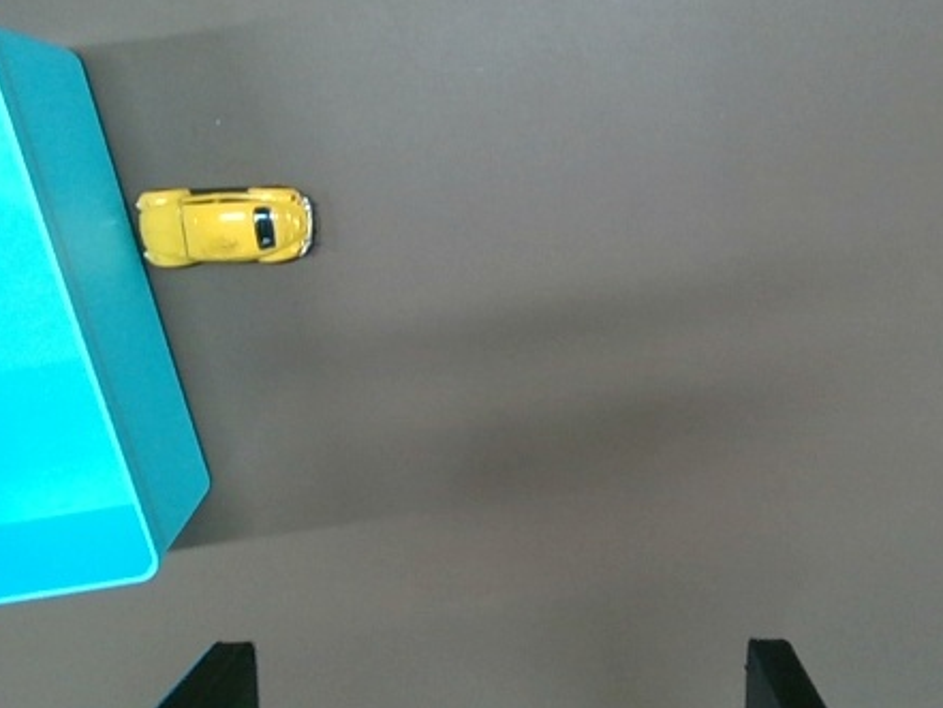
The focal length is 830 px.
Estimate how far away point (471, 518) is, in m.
0.585
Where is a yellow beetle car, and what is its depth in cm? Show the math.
Location: (217, 225)
Endpoints: (140, 228), (313, 224)
Size in pixels = √((313 - 140)² + (228 - 224)²) = 173 px
Physical size ≈ 10.6 cm
Depth = focal length × physical size / size in pixels = 830 × 10.6 / 173 = 50.9 cm
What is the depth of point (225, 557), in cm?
59.5
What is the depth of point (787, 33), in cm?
49.6
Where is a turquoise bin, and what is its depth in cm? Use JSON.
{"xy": [35, 463], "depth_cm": 57.4}
